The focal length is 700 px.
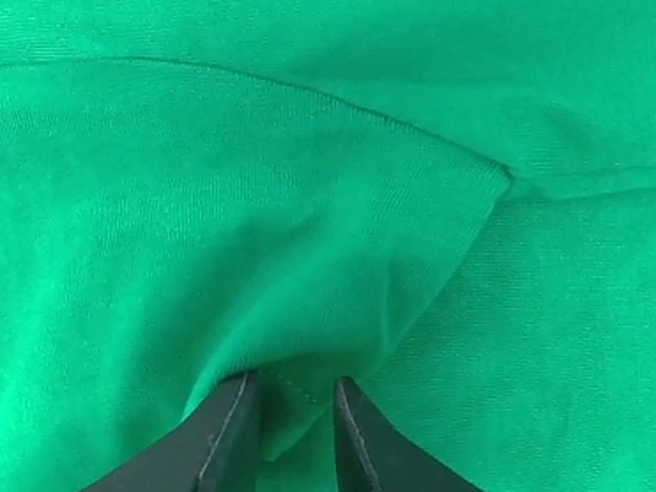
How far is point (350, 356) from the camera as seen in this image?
149 mm

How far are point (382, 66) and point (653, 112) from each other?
0.050 meters

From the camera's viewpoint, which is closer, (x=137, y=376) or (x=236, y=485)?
(x=236, y=485)

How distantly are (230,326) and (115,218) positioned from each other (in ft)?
0.118

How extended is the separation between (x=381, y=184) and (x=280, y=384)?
49 mm

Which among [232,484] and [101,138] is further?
[101,138]

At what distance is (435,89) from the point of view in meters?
0.137

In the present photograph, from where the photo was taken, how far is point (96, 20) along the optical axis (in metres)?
0.145

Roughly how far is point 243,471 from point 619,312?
0.274ft

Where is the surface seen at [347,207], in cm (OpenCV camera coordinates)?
(0.4, -0.7, 14.2)

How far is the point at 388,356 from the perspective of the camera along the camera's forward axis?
0.152 meters

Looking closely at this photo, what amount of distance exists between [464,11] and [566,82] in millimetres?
23

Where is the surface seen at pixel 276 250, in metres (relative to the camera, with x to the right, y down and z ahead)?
(-0.011, 0.001, 0.147)

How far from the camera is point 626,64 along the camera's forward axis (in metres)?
0.128

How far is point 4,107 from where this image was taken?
156mm

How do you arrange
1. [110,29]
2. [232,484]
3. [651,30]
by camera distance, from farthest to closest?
[110,29]
[651,30]
[232,484]

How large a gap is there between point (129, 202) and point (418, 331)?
0.070 m

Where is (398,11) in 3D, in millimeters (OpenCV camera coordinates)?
(13, -43, 132)

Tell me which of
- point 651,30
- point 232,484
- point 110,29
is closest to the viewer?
point 232,484

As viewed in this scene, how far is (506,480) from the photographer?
6.04 inches

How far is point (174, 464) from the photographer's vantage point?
3.58 inches

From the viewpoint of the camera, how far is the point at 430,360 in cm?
15.1

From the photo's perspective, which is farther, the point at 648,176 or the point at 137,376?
the point at 137,376
